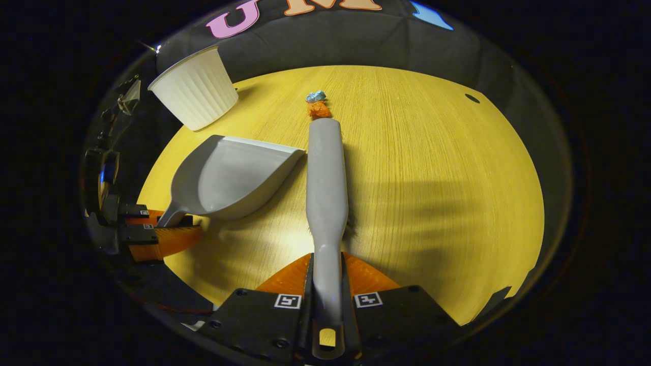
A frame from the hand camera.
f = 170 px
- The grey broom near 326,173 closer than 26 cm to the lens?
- Yes
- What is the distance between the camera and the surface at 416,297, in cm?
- Roughly 6.1 cm.
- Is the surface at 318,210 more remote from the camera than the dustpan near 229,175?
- No
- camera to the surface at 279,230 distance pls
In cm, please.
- Roughly 17.8 cm.
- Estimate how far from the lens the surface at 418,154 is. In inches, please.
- Somewhere near 7.6 in.
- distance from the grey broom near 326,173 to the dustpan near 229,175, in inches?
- The distance is about 6.6 in.
